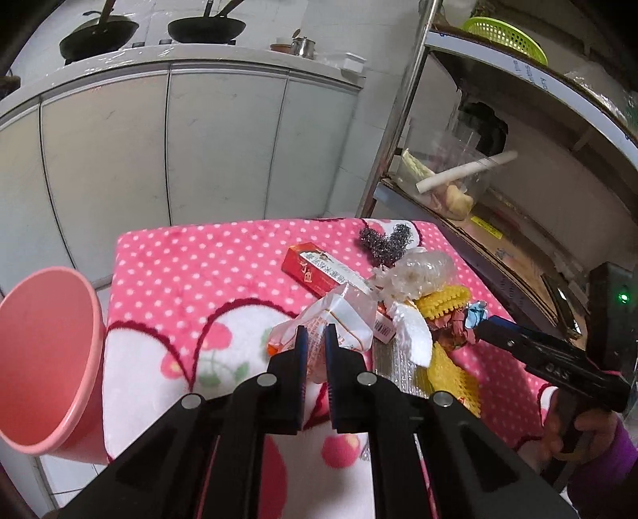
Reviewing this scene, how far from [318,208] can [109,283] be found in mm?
1006

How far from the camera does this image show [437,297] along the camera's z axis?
20.3 centimetres

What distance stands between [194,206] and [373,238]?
68.6 cm

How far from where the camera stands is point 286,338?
0.443 feet

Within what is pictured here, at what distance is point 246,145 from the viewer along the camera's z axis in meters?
0.732

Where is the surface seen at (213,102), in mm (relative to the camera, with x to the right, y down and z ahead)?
(-303, -496, 552)

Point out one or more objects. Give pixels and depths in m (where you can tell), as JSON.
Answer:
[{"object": "paper ball", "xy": [475, 315], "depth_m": 0.197}, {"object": "crinkled clear snack wrapper", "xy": [339, 319]}, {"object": "pink polka-dot blanket", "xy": [191, 272], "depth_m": 0.233}]

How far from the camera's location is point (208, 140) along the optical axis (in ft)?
2.070

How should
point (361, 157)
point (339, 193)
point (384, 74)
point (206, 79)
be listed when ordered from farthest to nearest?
point (339, 193), point (361, 157), point (384, 74), point (206, 79)

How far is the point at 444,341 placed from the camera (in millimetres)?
214

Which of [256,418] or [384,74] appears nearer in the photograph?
[256,418]

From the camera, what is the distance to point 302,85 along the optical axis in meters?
0.688

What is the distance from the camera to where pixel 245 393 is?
0.233 ft

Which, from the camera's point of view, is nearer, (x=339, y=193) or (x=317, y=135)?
(x=317, y=135)

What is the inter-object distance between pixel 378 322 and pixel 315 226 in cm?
16.9

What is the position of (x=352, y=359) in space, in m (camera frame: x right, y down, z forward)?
(0.014, 0.035, 0.093)

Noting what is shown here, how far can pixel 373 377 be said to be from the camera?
0.077m

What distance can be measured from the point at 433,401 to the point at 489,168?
0.534 meters
